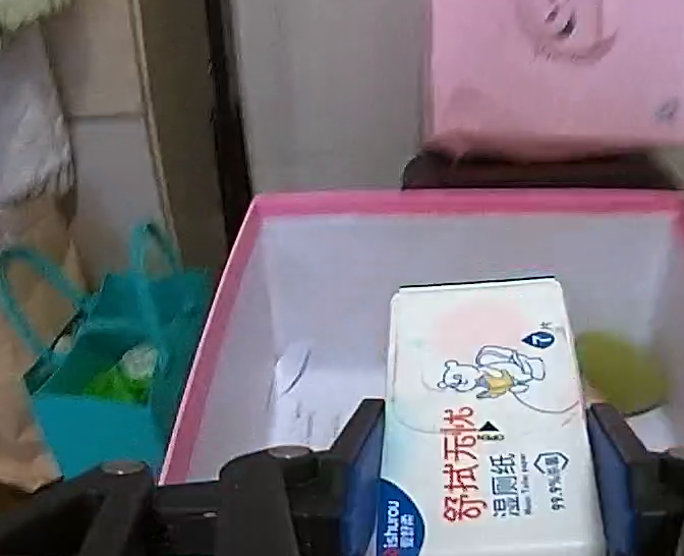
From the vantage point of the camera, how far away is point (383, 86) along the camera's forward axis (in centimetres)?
96.9

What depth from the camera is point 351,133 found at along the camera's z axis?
1.01 metres

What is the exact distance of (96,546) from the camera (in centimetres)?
7.9

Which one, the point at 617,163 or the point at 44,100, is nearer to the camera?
the point at 617,163

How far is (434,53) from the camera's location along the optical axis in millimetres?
831

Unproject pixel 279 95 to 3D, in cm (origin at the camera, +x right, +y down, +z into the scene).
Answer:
(-8.6, -23.8, 98.1)

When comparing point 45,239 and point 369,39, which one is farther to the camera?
point 45,239

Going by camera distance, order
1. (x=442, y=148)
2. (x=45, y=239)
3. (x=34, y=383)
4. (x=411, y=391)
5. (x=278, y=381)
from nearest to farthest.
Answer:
(x=411, y=391) < (x=278, y=381) < (x=442, y=148) < (x=34, y=383) < (x=45, y=239)

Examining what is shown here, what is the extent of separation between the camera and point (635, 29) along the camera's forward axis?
0.80 metres

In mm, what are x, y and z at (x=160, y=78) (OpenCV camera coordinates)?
(-286, -298, 1119)

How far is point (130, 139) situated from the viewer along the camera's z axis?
1135 millimetres

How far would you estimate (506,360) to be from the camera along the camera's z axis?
0.15 meters

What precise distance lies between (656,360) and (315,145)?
0.72 m

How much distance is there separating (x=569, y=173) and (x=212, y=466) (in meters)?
0.71

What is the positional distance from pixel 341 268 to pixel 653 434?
0.17 metres

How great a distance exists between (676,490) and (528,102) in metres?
0.79

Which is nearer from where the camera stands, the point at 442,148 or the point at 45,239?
the point at 442,148

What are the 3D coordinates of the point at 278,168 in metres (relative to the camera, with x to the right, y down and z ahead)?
(-0.089, -0.149, 1.037)

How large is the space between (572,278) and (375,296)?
0.317 feet

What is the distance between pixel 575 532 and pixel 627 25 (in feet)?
2.69

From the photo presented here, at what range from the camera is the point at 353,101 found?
3.220 feet

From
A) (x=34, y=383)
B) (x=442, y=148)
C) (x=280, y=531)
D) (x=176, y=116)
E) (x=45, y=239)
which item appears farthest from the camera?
(x=176, y=116)

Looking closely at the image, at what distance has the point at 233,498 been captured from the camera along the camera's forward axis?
0.312ft
